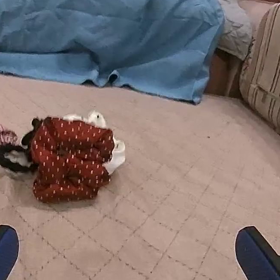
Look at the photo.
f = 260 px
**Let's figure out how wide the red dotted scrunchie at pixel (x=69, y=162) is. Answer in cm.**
approx. 6.9 cm

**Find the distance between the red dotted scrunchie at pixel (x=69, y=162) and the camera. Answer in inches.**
approx. 9.5 in

